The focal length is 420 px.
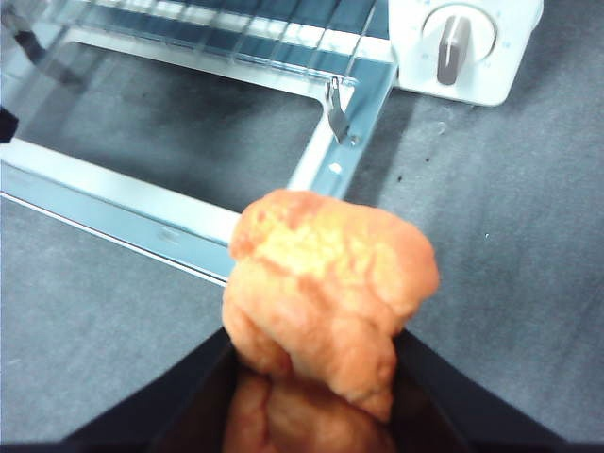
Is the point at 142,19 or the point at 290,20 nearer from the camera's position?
the point at 290,20

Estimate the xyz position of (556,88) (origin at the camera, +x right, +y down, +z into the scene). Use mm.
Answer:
(163, -91, 283)

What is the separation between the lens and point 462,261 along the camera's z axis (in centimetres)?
25.3

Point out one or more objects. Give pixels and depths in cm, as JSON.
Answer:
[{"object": "table", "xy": [510, 237], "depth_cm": 25.4}, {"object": "bread", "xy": [326, 282], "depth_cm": 9.0}]

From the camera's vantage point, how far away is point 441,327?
243 millimetres

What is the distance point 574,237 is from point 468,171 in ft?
0.232

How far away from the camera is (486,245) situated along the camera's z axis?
254 millimetres

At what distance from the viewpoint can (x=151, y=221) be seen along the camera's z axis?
10.10 inches

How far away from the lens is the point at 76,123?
1.136 ft

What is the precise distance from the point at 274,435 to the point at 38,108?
380 millimetres

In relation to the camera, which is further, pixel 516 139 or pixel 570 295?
pixel 516 139

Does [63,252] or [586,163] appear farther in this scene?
[63,252]

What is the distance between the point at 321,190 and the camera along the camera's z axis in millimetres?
244

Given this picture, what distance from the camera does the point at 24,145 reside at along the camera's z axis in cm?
29.6

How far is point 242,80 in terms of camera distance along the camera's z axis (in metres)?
0.330

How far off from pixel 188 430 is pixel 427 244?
0.063 m

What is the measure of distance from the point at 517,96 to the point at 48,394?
360 millimetres

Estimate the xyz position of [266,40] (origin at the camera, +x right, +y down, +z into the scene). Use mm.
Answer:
(-30, -128, 295)
